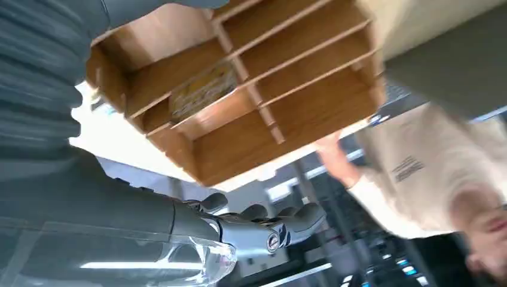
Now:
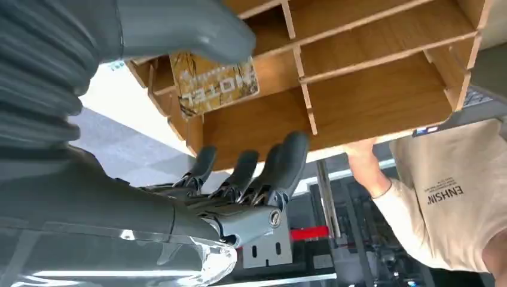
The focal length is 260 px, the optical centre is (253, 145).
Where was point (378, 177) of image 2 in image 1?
[349, 168]
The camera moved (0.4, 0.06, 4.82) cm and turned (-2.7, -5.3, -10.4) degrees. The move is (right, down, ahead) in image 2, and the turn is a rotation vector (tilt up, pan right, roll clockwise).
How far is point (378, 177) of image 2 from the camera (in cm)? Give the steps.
Match in image 1: (349, 168)
Lens distortion: small
Without the rotation = (349, 168) rotated by (2.7, 5.3, 10.4) degrees = (372, 176)
Shift in x = 372 - 378 = -6 px, too small to triangulate
Estimated depth ≈ 67.4 cm
